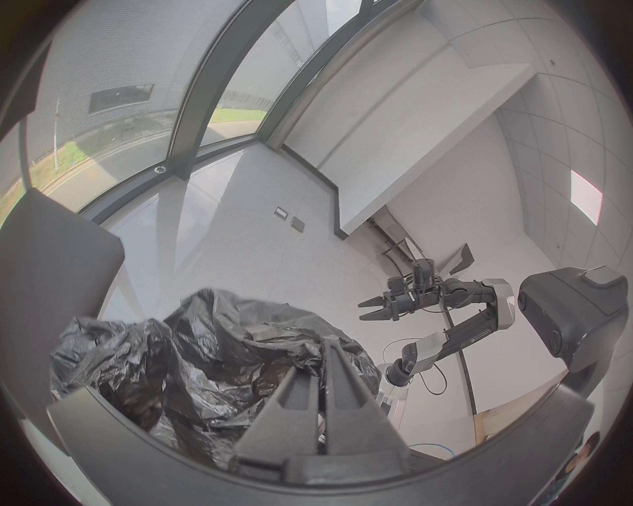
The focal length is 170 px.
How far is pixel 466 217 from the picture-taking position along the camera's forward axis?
8.149 ft

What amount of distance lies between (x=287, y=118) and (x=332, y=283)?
199.0cm

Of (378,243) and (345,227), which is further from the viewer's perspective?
(378,243)

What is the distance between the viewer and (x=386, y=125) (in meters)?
1.87

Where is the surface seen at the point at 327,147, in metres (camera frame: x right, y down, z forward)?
(0.163, -1.539, 2.208)

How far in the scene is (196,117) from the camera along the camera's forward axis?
60.4 cm

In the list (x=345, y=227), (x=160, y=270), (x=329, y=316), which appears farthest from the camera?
(x=345, y=227)

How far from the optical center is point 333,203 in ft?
7.44

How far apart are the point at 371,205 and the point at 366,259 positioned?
678 mm

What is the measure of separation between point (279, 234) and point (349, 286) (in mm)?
712

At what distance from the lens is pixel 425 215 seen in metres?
2.60

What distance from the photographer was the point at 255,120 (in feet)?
5.14

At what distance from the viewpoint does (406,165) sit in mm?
1314

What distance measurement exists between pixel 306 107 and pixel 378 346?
262.7cm

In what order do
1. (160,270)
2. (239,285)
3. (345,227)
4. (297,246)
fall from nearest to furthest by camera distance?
(160,270), (239,285), (297,246), (345,227)

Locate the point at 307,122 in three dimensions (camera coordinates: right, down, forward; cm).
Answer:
(-11.6, -181.7, 198.6)

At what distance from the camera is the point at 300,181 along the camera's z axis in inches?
77.77

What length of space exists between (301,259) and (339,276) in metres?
0.38

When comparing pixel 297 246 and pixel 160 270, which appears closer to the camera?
pixel 160 270

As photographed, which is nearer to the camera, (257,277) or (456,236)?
(257,277)

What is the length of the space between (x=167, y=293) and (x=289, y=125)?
7.156ft

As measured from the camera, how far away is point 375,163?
6.174 ft

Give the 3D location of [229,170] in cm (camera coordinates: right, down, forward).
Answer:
(-69.8, -67.2, 120.0)
